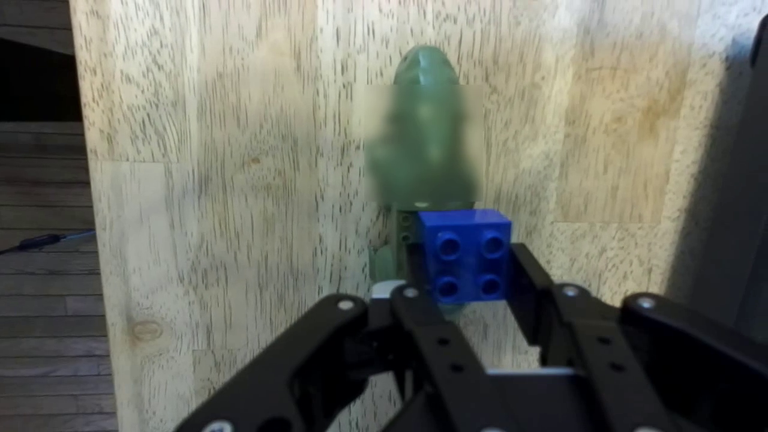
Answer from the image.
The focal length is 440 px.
1. width of the blue block?
[1] 5.8 cm
[2] 10.7 cm
[3] 3.1 cm
3
2. If I'm looking through this camera, how far away is the toy animal?
[1] 16.9 cm
[2] 10.1 cm
1
3. How far is the toy animal at column 427, row 144 to the blue block at column 468, row 257?
[1] 7.5 cm
[2] 12.2 cm
[3] 4.6 cm
3
